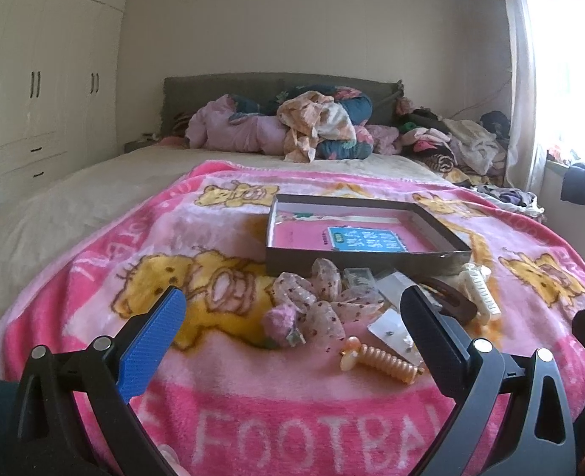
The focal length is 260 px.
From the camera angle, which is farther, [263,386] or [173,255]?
[173,255]

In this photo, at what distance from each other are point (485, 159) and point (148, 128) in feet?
9.862

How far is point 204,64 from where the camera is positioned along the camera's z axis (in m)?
1.964

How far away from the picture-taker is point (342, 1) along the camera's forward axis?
65.24 inches

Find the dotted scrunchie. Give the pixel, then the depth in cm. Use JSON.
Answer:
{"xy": [317, 304], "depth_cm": 23.9}

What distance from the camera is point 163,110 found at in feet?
6.485

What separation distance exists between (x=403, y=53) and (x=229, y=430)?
2.732 metres

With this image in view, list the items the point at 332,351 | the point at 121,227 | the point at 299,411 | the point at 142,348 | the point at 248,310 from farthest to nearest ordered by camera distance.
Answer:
1. the point at 121,227
2. the point at 248,310
3. the point at 332,351
4. the point at 299,411
5. the point at 142,348

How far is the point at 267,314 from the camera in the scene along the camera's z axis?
227 mm

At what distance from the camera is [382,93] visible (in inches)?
74.84

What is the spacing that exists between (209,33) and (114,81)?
3.892 feet

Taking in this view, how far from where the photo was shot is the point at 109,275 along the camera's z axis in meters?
0.275

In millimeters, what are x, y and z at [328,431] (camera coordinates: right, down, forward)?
(26, 144, 153)

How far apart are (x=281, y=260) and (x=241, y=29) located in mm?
2494

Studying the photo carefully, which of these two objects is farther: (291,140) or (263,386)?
(291,140)

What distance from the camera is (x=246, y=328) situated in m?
0.240

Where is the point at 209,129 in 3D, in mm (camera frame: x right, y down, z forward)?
(-517, -666, 1470)

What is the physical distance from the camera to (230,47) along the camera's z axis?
1.898 m

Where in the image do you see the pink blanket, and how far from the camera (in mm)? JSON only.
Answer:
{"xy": [101, 287], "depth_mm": 254}
